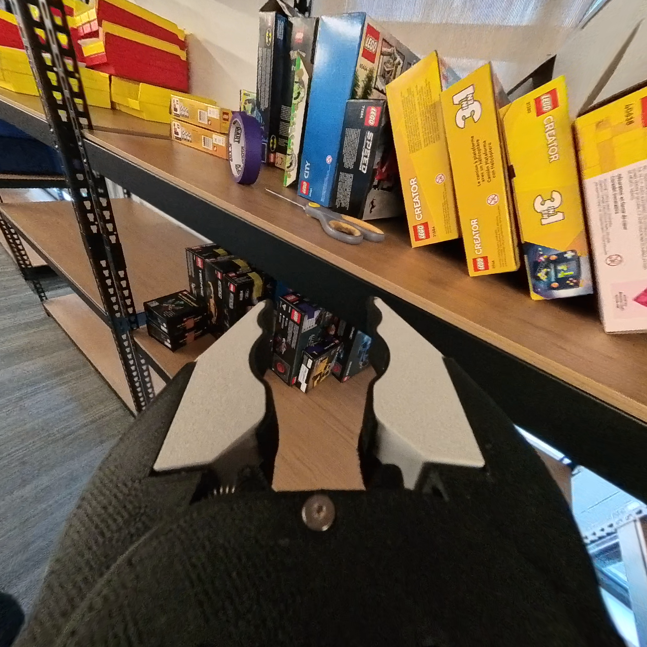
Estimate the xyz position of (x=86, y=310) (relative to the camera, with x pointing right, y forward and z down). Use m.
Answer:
(-1.479, 1.692, -0.083)

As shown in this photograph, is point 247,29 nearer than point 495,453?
No

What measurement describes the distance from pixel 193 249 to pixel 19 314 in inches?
68.56

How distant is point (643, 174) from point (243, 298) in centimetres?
70.2

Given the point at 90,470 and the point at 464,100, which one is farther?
the point at 90,470

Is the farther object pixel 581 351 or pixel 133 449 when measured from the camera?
pixel 581 351

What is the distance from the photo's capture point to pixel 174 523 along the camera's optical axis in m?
0.049

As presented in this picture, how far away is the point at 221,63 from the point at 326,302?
1242 mm

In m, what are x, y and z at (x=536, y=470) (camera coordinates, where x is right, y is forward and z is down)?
(0.048, 0.061, 0.033)

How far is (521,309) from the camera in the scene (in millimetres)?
257

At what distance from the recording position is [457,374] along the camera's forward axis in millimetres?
87

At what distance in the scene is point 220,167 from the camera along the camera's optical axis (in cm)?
53.6

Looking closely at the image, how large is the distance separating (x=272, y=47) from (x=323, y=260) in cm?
56.5

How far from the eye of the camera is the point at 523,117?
24.6 cm

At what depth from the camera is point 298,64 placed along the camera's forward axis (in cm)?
41.8

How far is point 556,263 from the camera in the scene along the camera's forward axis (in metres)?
0.266

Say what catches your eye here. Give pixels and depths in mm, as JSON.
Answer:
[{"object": "grey-handled scissors", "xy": [343, 227], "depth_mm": 343}]

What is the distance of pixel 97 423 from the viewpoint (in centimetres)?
124.8
